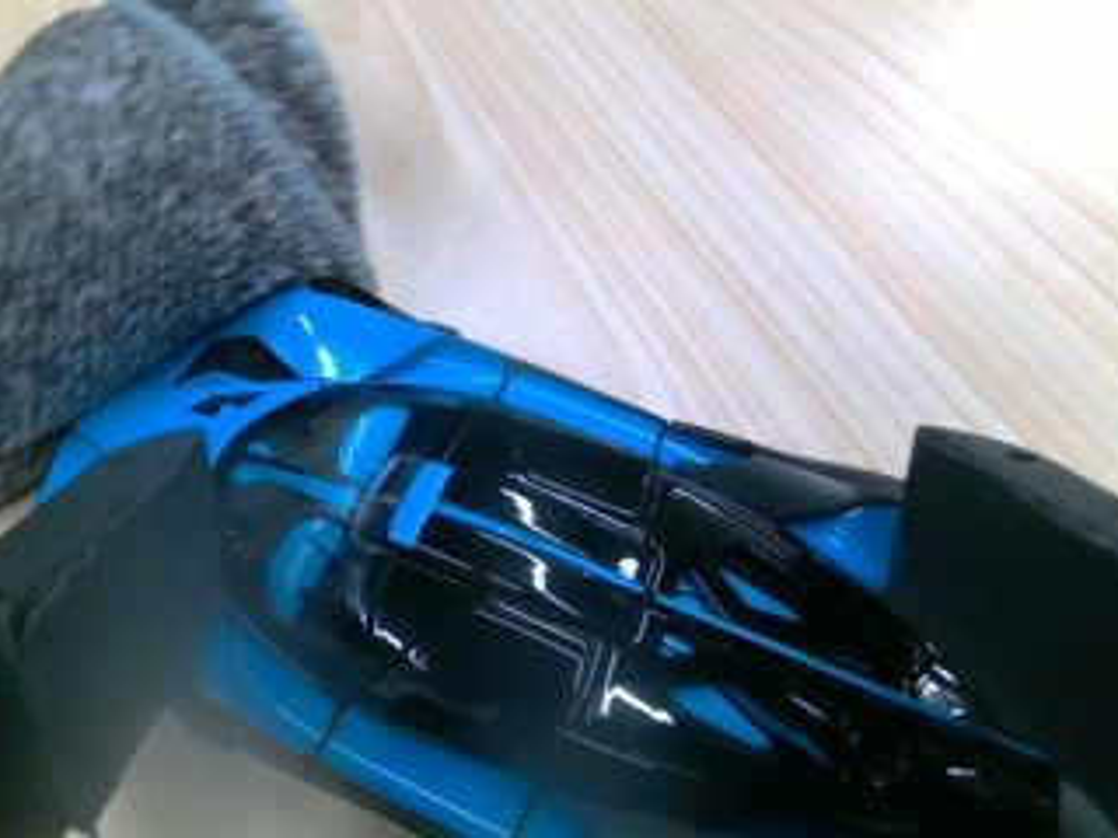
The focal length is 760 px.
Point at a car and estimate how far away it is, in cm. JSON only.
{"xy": [553, 637], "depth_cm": 8.3}
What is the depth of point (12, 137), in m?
0.101
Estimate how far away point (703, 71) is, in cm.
18.5
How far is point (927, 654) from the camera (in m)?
0.078
